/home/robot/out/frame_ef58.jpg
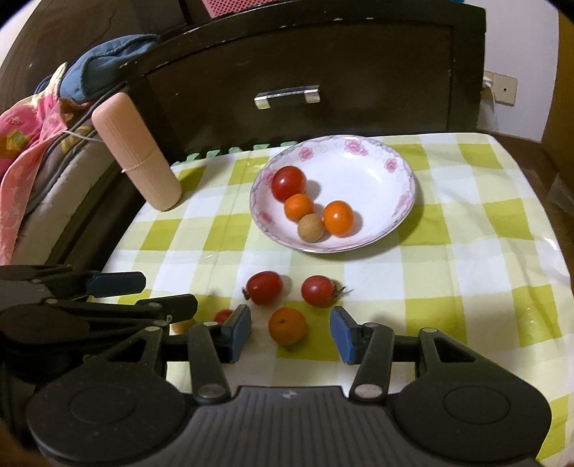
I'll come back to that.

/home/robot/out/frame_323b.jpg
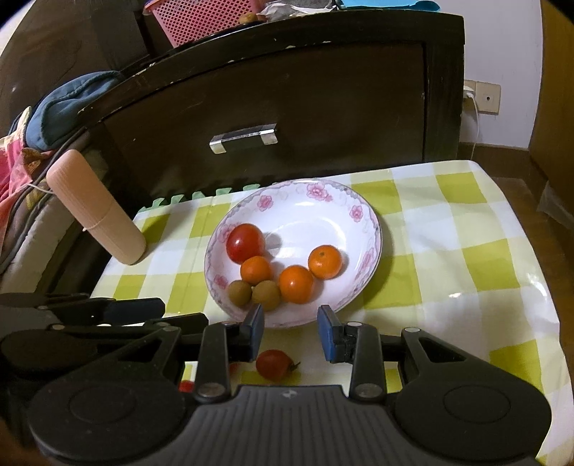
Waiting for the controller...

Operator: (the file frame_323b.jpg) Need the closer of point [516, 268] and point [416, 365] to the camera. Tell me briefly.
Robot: Point [416, 365] is nearer.
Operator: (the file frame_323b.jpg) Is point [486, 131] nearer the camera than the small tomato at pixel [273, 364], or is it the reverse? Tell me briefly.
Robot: Going with the small tomato at pixel [273, 364].
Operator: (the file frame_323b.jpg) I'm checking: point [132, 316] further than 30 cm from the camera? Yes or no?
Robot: No.
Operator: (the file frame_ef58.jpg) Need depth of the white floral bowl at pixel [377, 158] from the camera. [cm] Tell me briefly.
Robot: Looks like 30.4 cm.
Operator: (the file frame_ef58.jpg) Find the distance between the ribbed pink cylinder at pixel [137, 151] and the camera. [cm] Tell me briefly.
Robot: The ribbed pink cylinder at pixel [137, 151] sits about 28.7 cm away.
